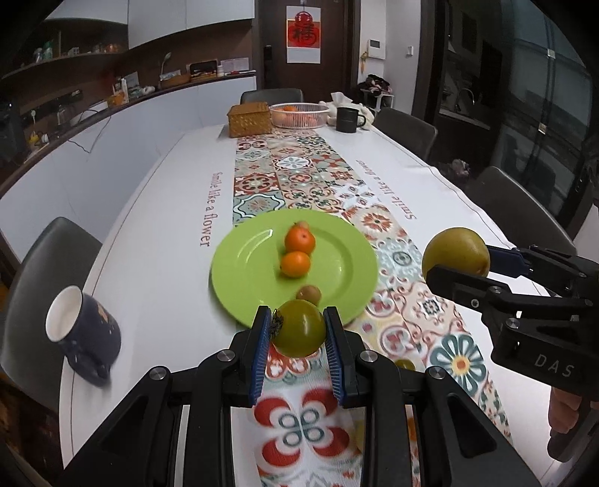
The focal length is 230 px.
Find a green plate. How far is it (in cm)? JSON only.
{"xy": [239, 262], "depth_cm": 30.7}
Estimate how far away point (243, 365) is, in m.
0.077
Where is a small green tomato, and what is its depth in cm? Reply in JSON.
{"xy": [299, 331], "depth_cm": 10.1}
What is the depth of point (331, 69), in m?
1.724
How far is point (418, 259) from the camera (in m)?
0.325
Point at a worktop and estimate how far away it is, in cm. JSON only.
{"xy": [157, 262], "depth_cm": 32.1}
